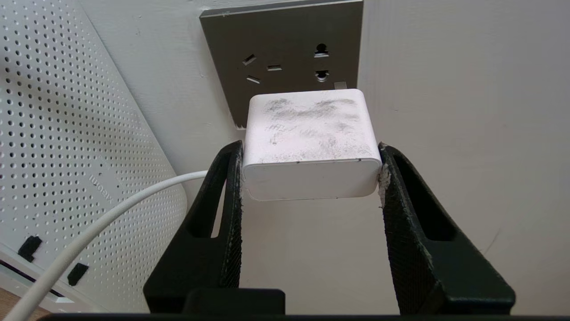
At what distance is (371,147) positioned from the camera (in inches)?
4.60

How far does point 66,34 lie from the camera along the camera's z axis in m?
0.144

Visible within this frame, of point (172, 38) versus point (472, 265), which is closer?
point (472, 265)

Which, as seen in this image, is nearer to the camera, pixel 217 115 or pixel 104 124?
pixel 104 124

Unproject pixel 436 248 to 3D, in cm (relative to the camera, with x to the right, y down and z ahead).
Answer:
(4.3, 2.4, 8.2)

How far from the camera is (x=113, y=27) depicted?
167 mm

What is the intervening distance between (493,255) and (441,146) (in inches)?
9.27

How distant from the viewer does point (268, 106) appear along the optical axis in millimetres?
134

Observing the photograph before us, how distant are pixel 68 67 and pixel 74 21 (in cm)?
2.6

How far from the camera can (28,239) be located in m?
0.124

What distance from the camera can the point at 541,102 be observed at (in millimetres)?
201

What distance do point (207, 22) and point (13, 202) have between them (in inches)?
4.78

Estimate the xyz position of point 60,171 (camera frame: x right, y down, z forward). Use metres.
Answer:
(-0.111, 0.004, 0.141)

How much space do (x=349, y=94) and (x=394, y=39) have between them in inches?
2.43

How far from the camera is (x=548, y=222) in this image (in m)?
0.311

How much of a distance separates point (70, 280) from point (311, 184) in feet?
0.441

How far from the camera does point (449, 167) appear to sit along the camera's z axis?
0.826 feet

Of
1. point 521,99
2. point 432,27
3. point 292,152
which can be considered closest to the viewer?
point 292,152

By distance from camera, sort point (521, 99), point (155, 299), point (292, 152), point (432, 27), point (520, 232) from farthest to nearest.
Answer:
point (520, 232)
point (521, 99)
point (432, 27)
point (292, 152)
point (155, 299)

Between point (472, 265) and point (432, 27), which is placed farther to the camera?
point (432, 27)

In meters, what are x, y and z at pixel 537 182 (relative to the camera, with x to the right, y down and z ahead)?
(0.229, 0.017, 0.263)

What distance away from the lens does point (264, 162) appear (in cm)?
11.5

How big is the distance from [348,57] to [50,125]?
0.157 meters
